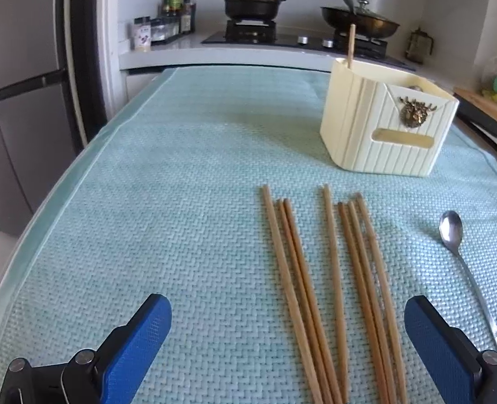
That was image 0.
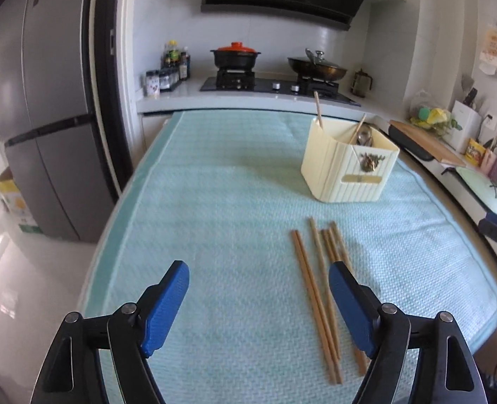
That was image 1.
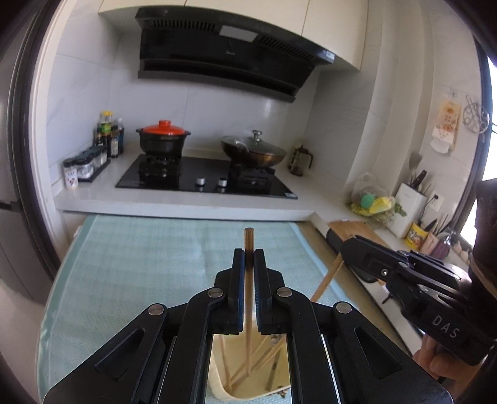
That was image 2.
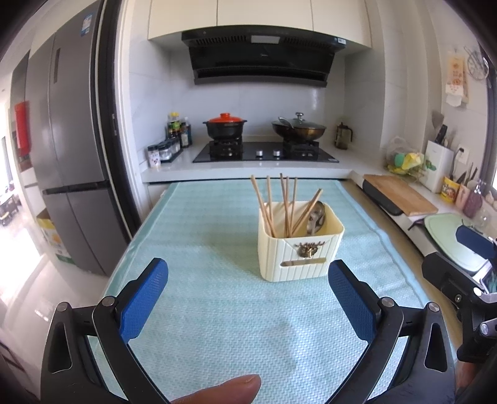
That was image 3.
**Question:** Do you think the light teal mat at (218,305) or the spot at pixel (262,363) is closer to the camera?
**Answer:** The nearer to the camera, of the light teal mat at (218,305) and the spot at pixel (262,363), is the spot at pixel (262,363).

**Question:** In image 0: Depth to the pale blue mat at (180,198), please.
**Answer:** The pale blue mat at (180,198) lies at roughly 29.5 centimeters from the camera.

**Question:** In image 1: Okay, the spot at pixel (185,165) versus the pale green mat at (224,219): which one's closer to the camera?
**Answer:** Of the spot at pixel (185,165) and the pale green mat at (224,219), nearest the camera position is the pale green mat at (224,219).

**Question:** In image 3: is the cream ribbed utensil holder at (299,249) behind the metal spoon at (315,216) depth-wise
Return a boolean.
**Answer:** false

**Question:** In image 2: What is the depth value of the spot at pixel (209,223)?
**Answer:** From where the picture was taken, the spot at pixel (209,223) is about 62.9 centimeters away.

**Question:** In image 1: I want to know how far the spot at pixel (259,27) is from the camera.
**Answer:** The camera is separated from the spot at pixel (259,27) by 99.0 centimeters.

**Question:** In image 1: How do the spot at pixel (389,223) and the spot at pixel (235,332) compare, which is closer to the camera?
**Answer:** Between the spot at pixel (389,223) and the spot at pixel (235,332), the one closer to the camera is the spot at pixel (235,332).

